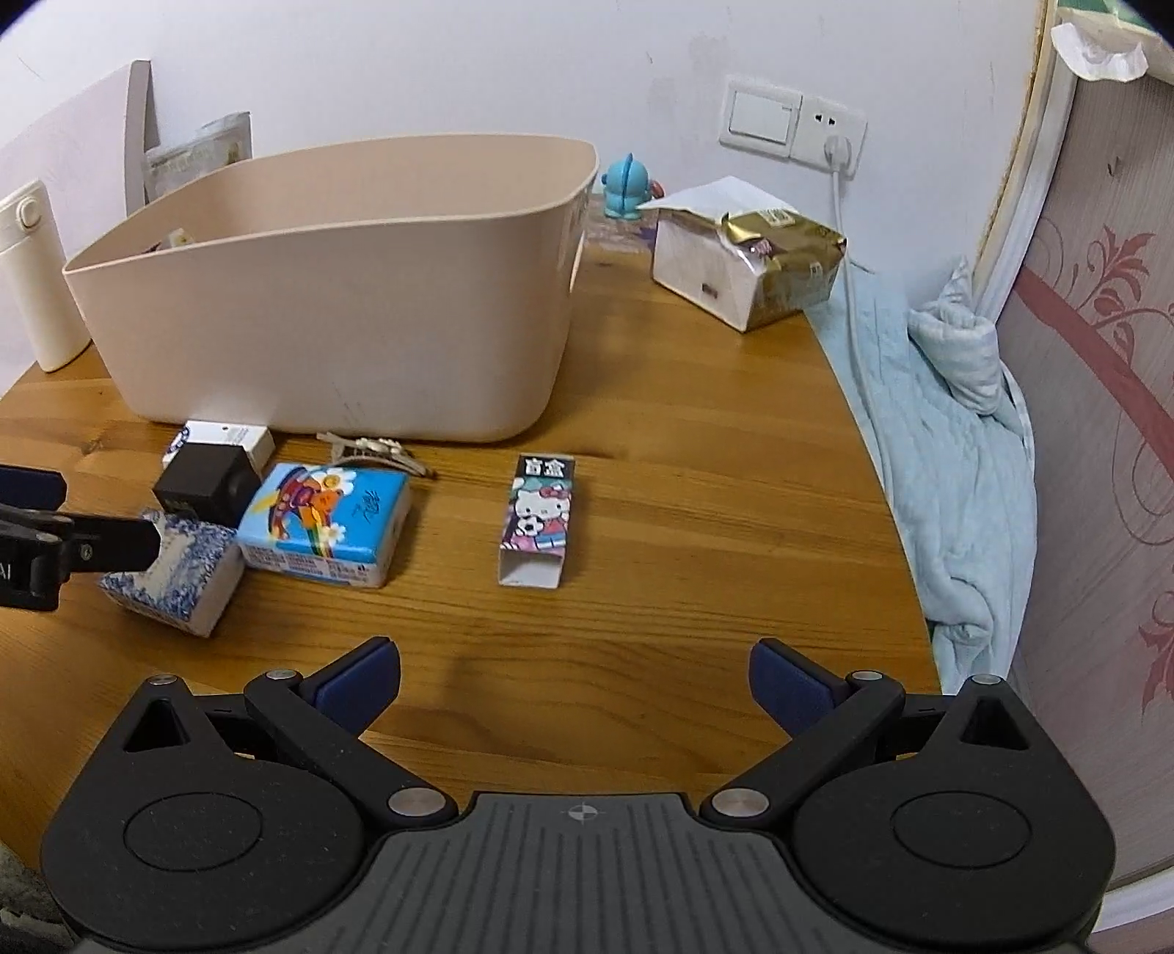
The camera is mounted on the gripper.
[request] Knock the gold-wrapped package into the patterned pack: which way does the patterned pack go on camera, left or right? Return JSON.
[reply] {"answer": "left"}
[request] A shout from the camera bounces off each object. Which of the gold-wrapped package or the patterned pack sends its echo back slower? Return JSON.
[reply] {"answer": "the gold-wrapped package"}
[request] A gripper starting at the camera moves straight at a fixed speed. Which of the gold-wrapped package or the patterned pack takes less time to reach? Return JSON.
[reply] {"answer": "the patterned pack"}
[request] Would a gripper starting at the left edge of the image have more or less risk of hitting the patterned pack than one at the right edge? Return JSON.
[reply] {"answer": "more"}
